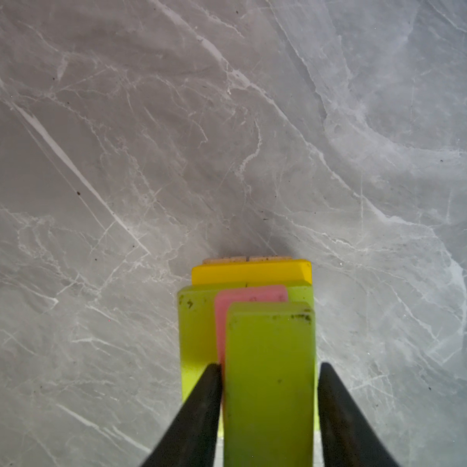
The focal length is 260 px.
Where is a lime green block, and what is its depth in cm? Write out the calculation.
Position in the image: (269, 336)
Opposite edges: (224, 384), (315, 384)
Span in the image = 315 - 224 = 91 px
Real span: about 2.9 cm
Distance = focal length * real span / span in the image = 260 * 2.9 / 91 = 8.3 cm
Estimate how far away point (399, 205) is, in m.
0.199
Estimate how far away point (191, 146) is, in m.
0.191
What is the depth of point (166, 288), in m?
0.187
